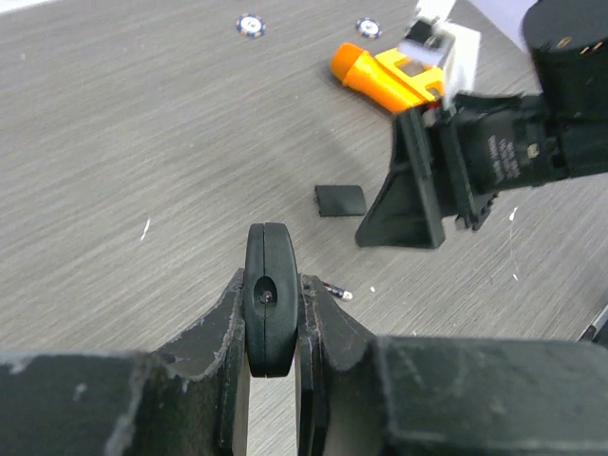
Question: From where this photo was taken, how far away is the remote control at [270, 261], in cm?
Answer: 10.2 cm

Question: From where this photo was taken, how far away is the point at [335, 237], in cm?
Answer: 45.3 cm

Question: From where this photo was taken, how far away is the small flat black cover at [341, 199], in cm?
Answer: 47.2 cm

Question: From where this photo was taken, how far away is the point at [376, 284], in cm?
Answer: 44.2 cm

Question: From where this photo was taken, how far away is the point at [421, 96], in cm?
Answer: 56.1 cm

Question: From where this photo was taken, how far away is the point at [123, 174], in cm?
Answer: 41.9 cm

